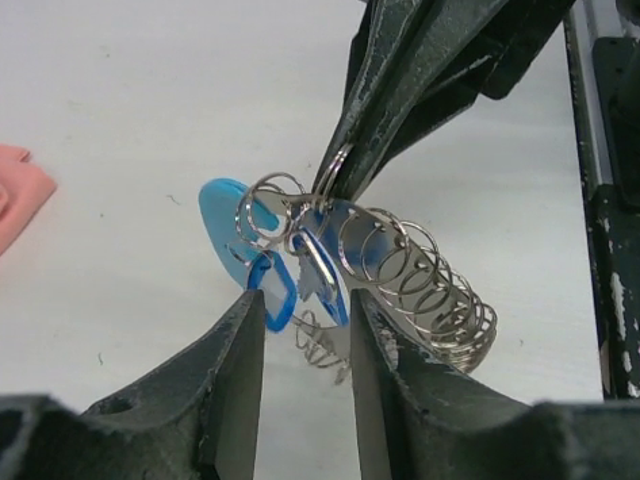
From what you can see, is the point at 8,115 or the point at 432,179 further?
the point at 8,115

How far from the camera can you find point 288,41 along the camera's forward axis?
1.733 ft

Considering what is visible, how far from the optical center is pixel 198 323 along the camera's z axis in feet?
1.145

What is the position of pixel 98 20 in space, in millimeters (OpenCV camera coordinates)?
(-253, -250, 590)

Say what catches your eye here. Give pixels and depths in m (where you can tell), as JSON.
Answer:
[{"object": "small silver key", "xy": [313, 271], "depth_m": 0.166}, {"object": "blue tag", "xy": [268, 291]}]

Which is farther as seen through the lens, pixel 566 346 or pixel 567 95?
pixel 567 95

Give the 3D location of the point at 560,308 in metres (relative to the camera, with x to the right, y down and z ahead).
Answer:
(0.151, 0.043, 0.332)

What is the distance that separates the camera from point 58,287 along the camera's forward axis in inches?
14.83

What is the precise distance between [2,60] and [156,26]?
17.0 centimetres

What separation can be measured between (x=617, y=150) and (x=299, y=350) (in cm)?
27.6

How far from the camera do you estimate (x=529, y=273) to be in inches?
13.72

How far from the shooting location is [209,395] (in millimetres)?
78

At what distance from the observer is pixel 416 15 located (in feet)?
0.458

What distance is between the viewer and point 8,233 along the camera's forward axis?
1.302 ft

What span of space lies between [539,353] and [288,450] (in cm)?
15.8

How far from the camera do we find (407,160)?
417mm

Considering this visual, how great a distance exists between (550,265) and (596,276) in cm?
2.9

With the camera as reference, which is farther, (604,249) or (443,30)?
(604,249)
